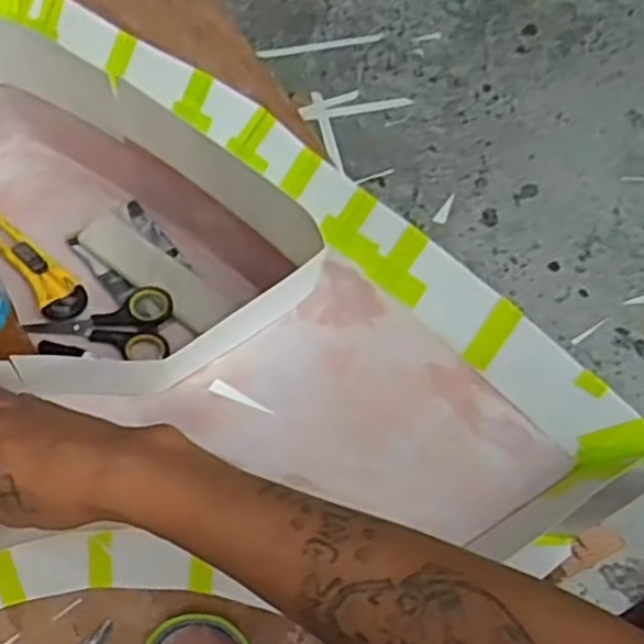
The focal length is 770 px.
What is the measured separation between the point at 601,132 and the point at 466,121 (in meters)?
0.179

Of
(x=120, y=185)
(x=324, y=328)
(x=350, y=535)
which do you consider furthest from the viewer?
(x=120, y=185)

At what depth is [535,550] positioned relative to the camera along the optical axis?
59.8 centimetres

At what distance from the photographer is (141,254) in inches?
24.67

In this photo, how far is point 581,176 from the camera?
1130 mm

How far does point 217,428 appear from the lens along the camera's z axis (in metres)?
0.485

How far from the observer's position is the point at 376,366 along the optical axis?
1.700 ft

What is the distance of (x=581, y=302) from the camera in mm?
1026

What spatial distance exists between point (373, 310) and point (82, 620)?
312 mm

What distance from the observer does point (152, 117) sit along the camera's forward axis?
1.886 feet

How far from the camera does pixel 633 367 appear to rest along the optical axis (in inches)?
38.41

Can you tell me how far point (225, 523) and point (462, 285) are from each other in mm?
255

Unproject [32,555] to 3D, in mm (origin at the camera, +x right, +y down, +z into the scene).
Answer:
(-225, 181, 551)

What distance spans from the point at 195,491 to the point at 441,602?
4.65 inches

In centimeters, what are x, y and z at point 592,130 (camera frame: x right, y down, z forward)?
(35.1, -24.2, 116.5)

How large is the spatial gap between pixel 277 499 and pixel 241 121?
1.103 feet

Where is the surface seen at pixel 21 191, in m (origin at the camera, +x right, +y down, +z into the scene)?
(-0.264, -0.111, 0.670)

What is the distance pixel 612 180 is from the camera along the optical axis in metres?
1.145

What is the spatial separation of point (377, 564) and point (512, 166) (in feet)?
2.895

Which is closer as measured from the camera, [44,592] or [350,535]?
[350,535]

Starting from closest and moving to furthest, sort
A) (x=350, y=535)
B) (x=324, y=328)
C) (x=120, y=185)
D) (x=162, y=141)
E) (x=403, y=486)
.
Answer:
1. (x=350, y=535)
2. (x=403, y=486)
3. (x=324, y=328)
4. (x=162, y=141)
5. (x=120, y=185)

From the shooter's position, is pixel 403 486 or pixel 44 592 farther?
pixel 44 592
